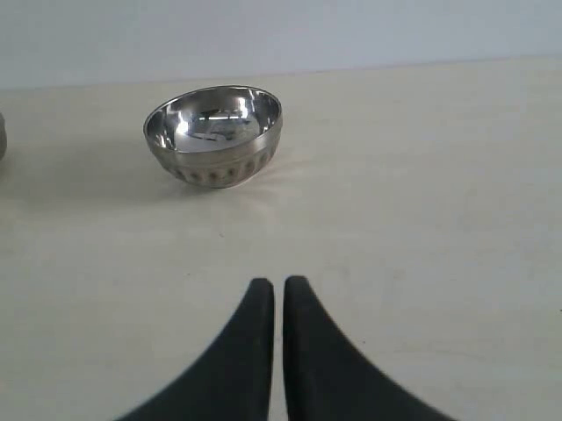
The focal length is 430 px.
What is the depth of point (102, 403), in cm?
27.6
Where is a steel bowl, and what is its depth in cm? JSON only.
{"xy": [212, 136], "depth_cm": 47.7}
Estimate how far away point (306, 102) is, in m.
0.580
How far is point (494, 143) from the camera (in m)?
0.456
